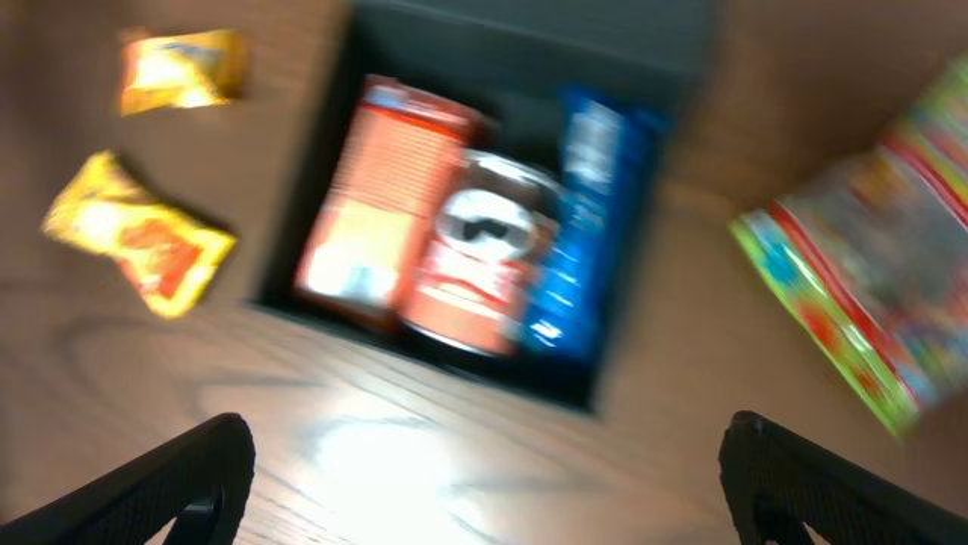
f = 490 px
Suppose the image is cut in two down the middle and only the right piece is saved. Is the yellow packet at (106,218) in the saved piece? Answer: no
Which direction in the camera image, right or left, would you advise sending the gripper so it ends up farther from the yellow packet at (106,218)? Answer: right
